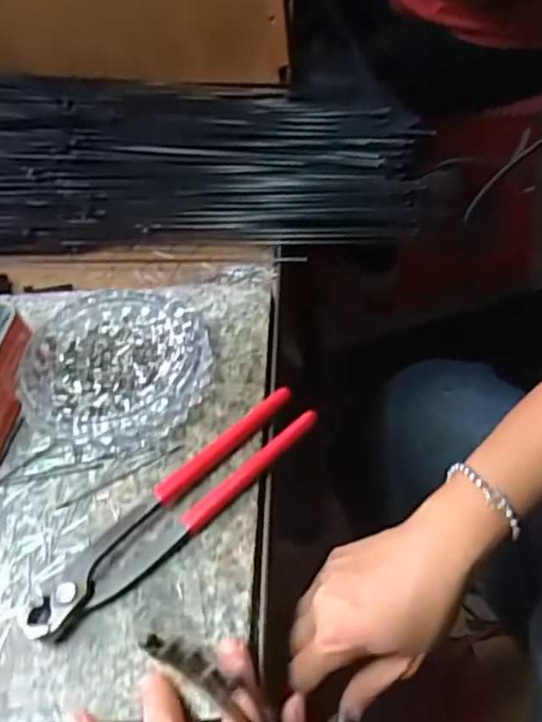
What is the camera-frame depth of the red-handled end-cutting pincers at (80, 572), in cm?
38.5
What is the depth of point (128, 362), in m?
0.429
